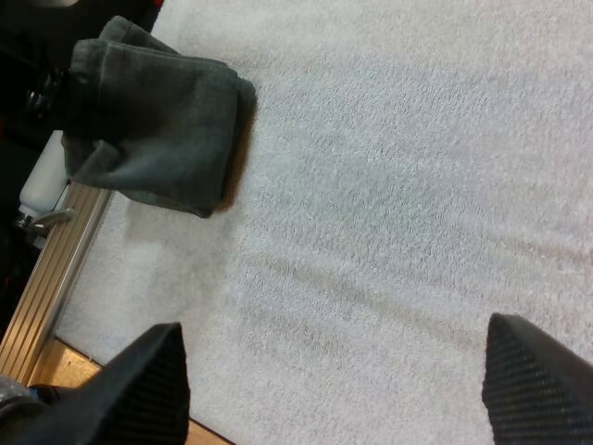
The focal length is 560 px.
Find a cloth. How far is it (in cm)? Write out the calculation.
Position in the image: (178, 110)
Endpoints: (77, 92), (235, 144)
Span in the image = √((235 - 77)² + (144 - 92)²) = 166 px
True span ≈ 15.8 cm
Depth = focal length × true span / span in the image = 560 × 15.8 / 166 = 53.3 cm
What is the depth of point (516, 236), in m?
0.387
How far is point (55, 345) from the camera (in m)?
0.668
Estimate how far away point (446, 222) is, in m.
0.422
